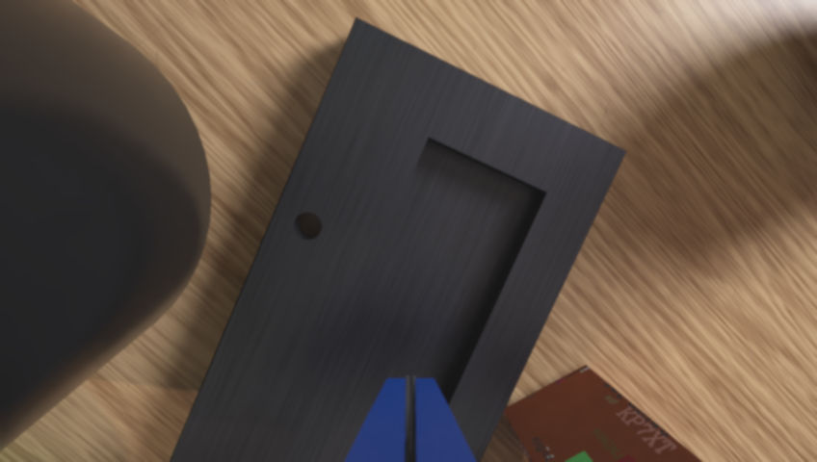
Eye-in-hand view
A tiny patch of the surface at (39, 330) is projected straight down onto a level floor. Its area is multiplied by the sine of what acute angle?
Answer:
4 deg
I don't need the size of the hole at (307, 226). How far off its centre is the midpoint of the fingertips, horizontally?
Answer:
48 millimeters
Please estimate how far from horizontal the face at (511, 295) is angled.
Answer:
0 deg
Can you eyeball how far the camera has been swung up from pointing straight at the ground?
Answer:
8 deg
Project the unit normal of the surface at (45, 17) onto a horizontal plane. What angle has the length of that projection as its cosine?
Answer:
4 deg
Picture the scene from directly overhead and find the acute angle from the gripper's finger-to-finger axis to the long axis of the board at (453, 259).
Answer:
66 deg
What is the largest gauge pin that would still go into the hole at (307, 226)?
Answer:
8 millimeters
